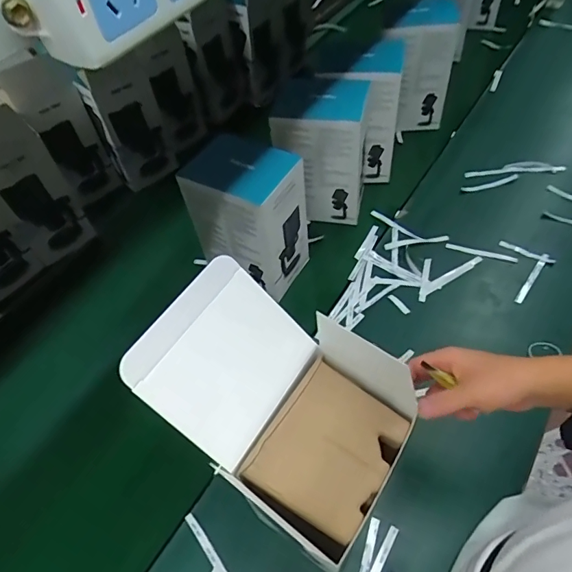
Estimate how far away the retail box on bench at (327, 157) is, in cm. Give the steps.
Endpoints: (319, 78), (319, 221)
Real span ≈ 25.8 cm
Apparent span = 221 − 78 = 143 px
Focal length ≈ 460 px
Depth = focal length × real span ÷ apparent span = 460 × 25.8 ÷ 143 = 83.0 cm
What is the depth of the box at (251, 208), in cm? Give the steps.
Endpoints: (277, 148), (278, 302)
Real span ≈ 25.2 cm
Apparent span = √((278 − 277)² + (302 − 148)²) = 154 px
Depth = focal length × real span ÷ apparent span = 460 × 25.2 ÷ 154 = 75.3 cm
